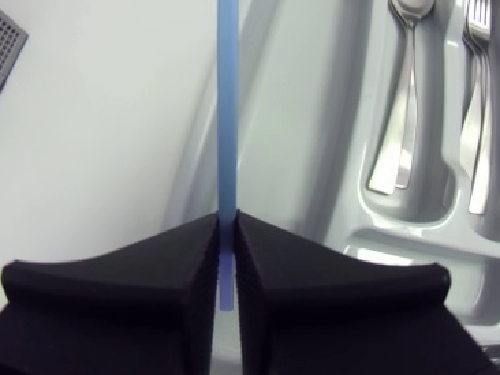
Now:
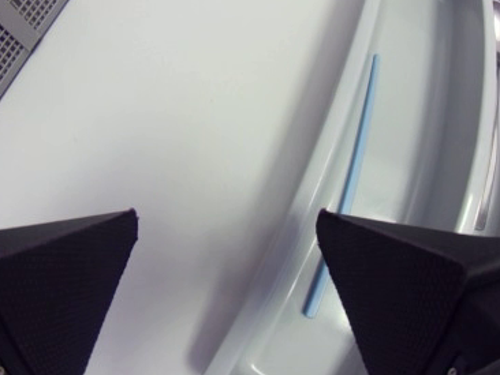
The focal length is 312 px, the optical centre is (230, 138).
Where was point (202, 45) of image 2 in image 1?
[127, 60]
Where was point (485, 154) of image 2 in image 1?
[375, 110]
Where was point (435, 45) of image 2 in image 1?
[342, 14]
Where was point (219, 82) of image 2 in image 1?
[141, 90]
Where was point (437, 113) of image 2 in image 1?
[346, 79]
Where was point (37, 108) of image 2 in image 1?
[9, 137]
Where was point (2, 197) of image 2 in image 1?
out of view
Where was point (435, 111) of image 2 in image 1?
[343, 77]
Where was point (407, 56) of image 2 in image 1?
[312, 31]
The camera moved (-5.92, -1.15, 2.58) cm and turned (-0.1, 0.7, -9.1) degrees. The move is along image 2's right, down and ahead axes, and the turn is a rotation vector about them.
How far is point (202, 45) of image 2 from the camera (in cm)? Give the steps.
In image 1: (127, 60)
Lens distortion: too large to triangulate
Depth by eye ≈ 22.5 cm
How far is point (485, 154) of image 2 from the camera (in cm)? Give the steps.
In image 1: (375, 110)
Lens distortion: too large to triangulate
Depth by eye ≈ 12.2 cm
